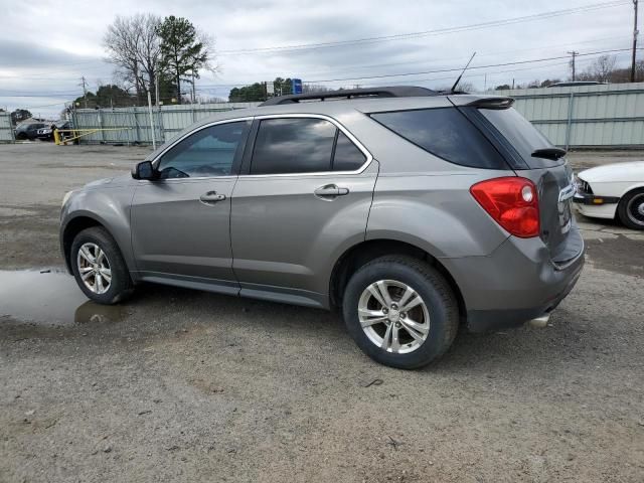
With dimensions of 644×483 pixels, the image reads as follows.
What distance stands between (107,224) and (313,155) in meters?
2.19

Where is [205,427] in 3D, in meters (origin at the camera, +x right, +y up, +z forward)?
(-0.66, -1.06, 3.00)

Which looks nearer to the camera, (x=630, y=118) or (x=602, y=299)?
(x=602, y=299)

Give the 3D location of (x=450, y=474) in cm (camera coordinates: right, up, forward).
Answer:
(63, -114, 257)

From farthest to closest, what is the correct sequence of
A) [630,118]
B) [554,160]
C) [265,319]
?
1. [630,118]
2. [265,319]
3. [554,160]

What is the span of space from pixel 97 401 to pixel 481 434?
7.58 feet

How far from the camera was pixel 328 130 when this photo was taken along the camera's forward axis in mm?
3754

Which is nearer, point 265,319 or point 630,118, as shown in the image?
point 265,319

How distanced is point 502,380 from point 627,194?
5404 mm

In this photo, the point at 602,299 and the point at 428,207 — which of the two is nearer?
the point at 428,207

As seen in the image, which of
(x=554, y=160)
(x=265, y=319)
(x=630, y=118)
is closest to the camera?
(x=554, y=160)

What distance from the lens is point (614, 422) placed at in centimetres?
296

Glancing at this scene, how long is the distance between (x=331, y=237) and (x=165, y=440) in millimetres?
1620

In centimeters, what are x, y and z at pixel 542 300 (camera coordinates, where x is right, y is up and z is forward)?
(136, -36, 324)

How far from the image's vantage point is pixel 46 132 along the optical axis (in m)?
41.3

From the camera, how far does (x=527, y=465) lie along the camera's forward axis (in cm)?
261

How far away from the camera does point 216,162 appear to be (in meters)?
4.29

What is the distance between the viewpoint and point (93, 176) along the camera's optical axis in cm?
1631

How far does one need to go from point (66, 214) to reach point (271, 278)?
2365 millimetres

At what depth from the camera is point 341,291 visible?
153 inches

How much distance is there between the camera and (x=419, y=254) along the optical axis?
3.47 m

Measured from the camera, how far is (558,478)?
251 cm

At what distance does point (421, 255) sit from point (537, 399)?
113 cm
